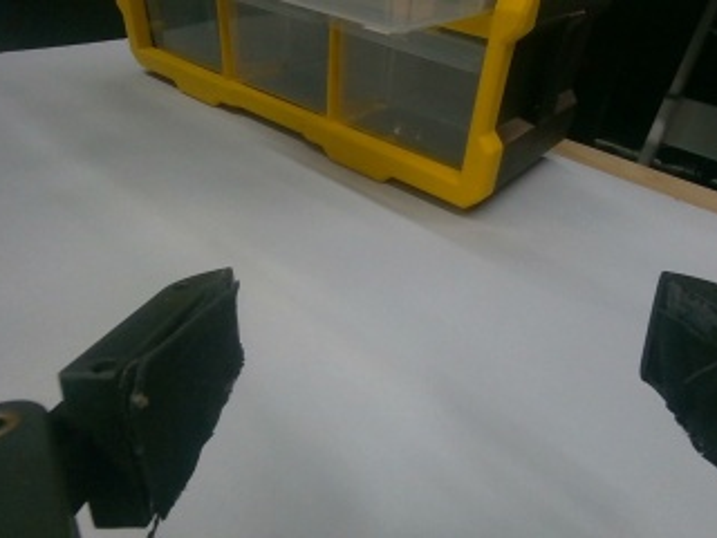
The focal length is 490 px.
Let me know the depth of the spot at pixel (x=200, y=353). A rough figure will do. ~75 mm
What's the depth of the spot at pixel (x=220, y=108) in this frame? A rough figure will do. ~437 mm
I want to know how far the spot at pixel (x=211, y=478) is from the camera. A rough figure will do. ~170 mm
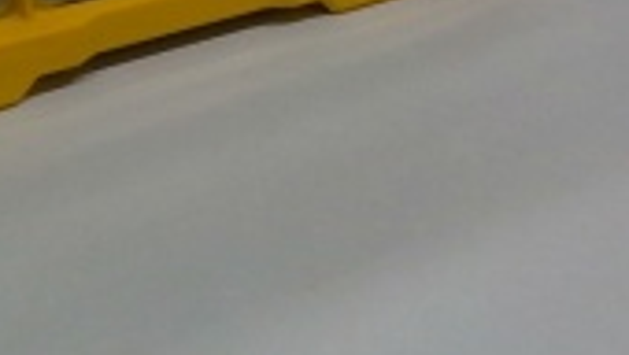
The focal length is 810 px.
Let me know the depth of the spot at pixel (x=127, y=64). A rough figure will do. ~290 mm
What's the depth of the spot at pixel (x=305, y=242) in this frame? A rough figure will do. ~225 mm
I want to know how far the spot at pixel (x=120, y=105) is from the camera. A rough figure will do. ~269 mm
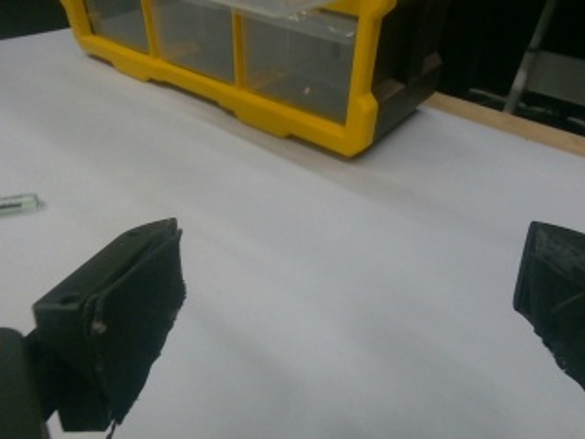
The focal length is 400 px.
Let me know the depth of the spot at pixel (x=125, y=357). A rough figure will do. ~74 mm
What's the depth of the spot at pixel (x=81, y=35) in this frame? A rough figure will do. ~469 mm
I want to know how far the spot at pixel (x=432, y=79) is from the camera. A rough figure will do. ~366 mm
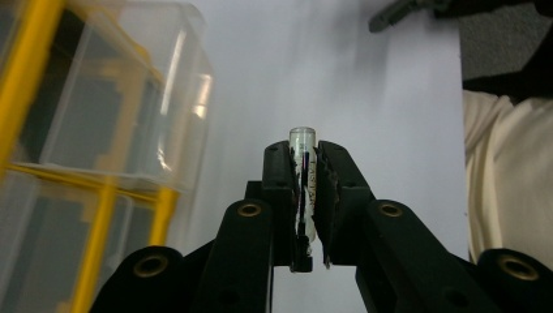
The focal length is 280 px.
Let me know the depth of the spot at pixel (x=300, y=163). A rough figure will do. ~91 mm
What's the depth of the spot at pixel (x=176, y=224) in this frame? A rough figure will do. ~347 mm
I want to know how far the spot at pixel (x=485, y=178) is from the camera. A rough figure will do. ~344 mm
